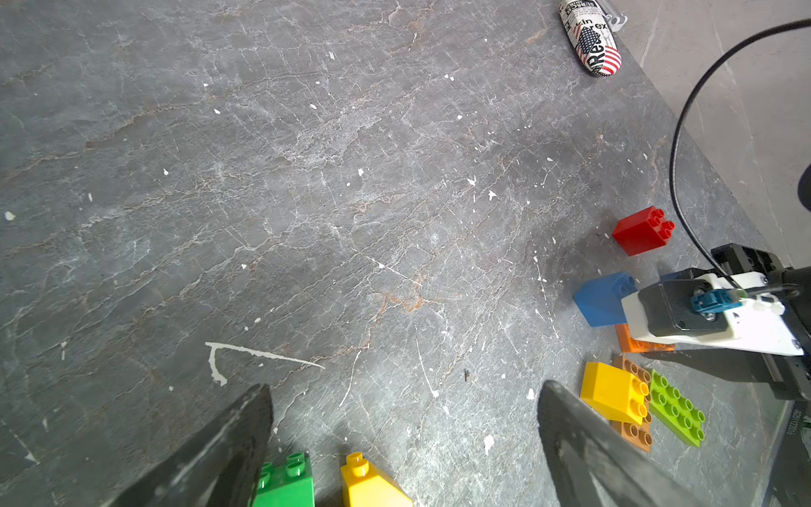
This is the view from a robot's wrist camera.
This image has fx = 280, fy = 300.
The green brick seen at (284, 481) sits 3 inches from the gripper's fingertips.
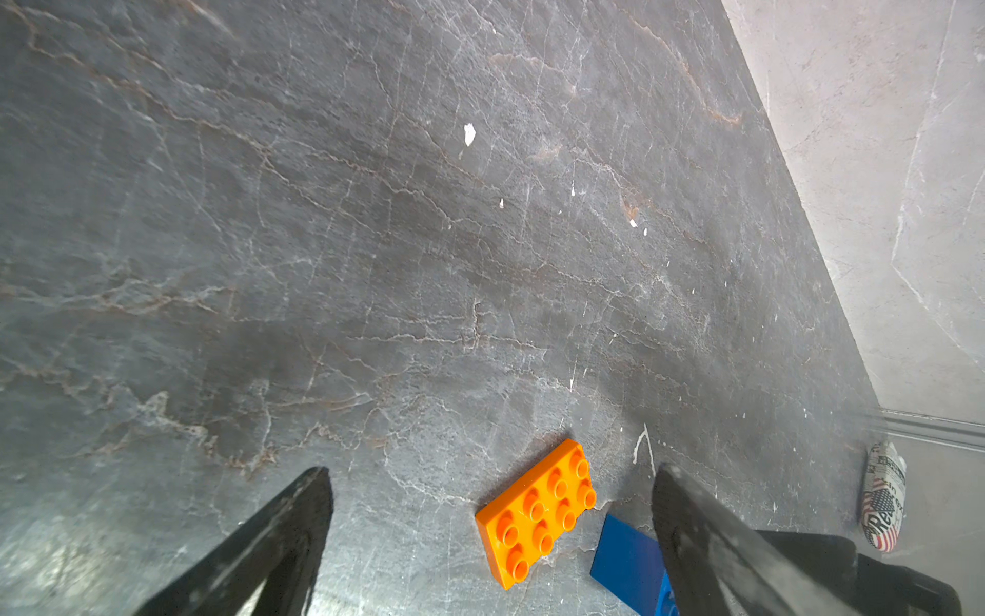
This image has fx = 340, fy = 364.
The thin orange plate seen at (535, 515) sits 3 inches from the gripper's fingertips.
